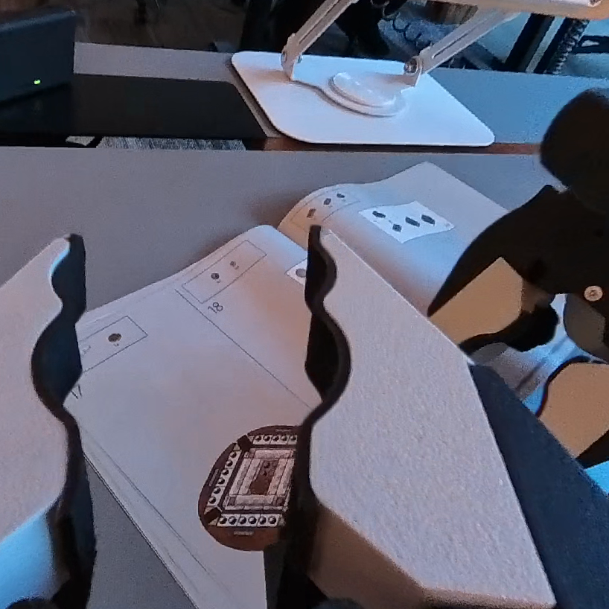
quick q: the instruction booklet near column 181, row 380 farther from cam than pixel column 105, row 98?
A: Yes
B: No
B
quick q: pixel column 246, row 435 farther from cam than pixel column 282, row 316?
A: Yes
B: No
B
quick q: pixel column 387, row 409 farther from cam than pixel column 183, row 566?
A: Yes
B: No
B
